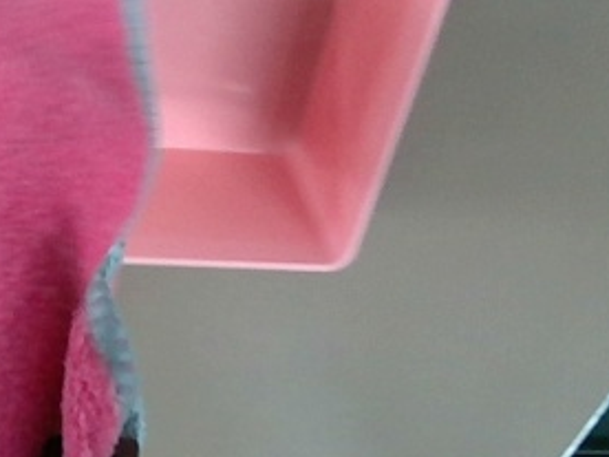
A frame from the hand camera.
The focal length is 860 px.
### How much distance separates the camera from the surface at (206, 34)? A rough figure will do.
0.49 meters

### So how far away from us is the surface at (38, 387) in this picture? A rough figure will do.
0.17 meters

### How far does the surface at (554, 213) lie from the point of view of this shot? A rough figure will do.
0.65 meters

### the depth at the surface at (195, 9)? A rough figure will do.
0.48 meters

### I want to know how far the surface at (429, 385) is from the camera. A rough figure will do.
0.75 meters

### Compare the depth of the surface at (45, 277) and the surface at (424, 9). Which is farther?
The surface at (424, 9)

